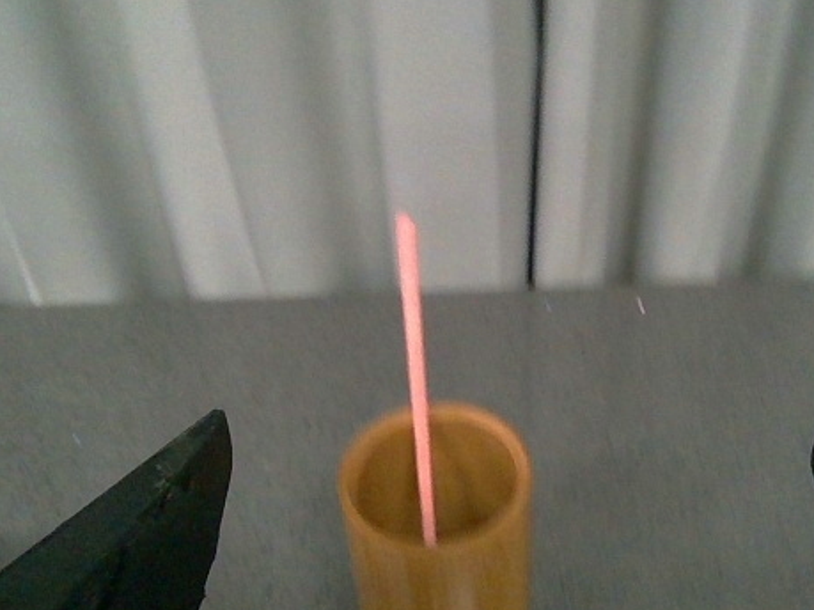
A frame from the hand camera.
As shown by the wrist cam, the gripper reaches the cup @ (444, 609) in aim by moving down.
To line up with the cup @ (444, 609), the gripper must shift left.
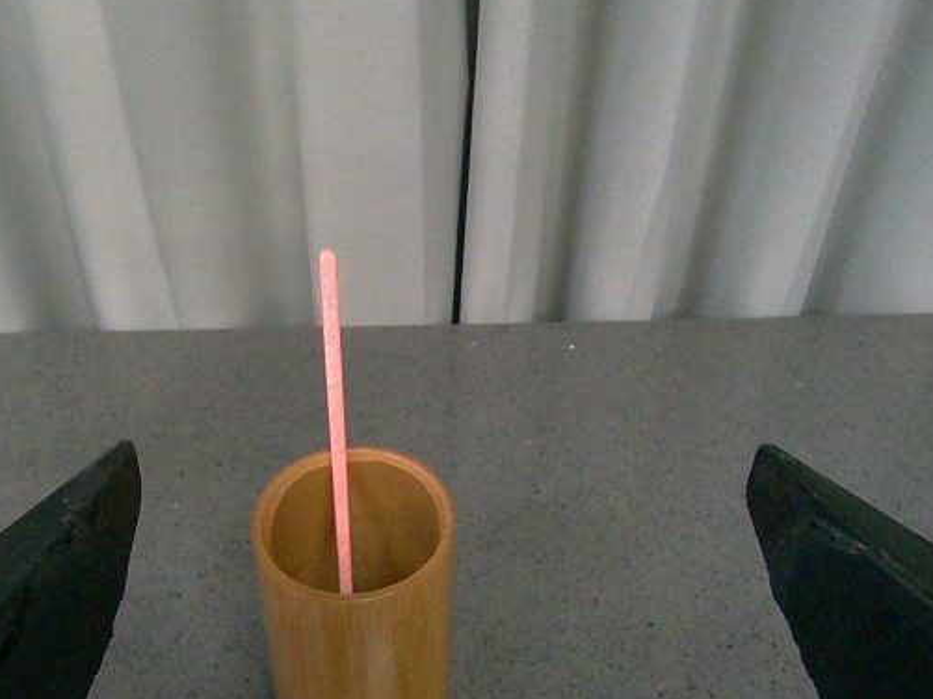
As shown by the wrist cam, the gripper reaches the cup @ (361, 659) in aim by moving down.
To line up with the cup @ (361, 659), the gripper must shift left.
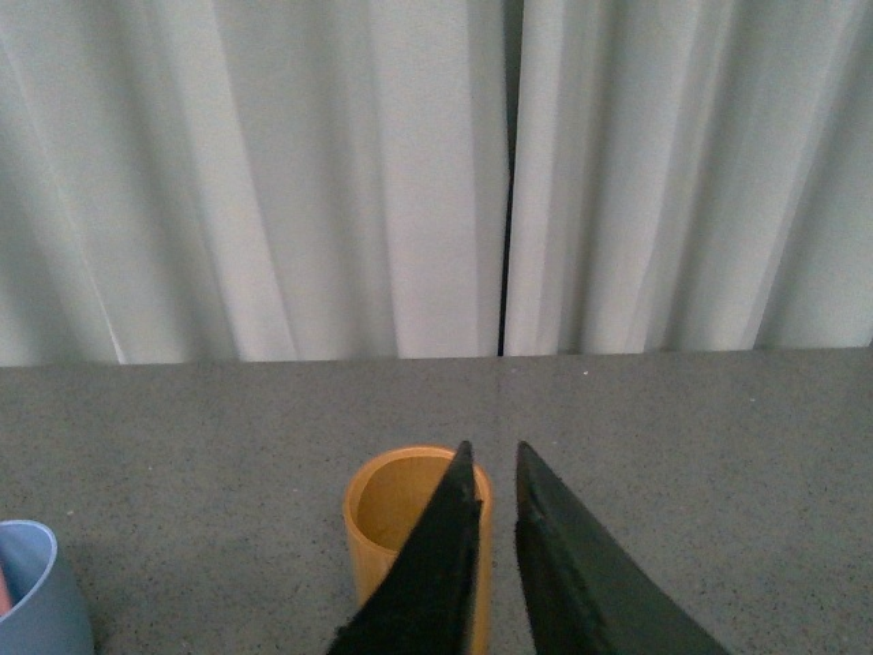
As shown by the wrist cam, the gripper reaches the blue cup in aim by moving down.
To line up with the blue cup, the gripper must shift left.
